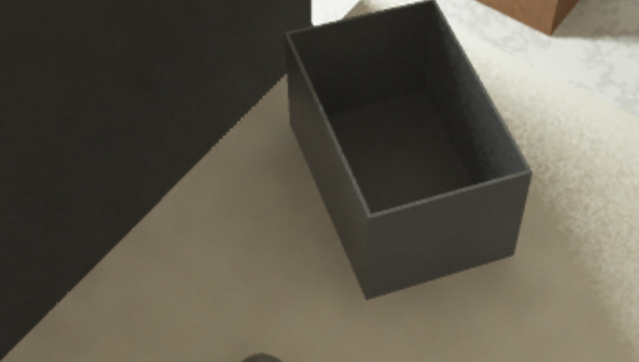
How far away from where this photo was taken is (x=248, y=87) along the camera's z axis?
1.793 metres

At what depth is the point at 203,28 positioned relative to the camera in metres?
1.602

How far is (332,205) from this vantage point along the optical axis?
4.614ft

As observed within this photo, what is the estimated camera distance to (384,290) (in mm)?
1358

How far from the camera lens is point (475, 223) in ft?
4.295

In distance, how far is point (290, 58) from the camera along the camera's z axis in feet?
4.629

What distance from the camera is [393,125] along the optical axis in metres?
1.530

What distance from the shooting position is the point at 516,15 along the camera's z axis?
2.581 m

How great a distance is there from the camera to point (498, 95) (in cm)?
156.7
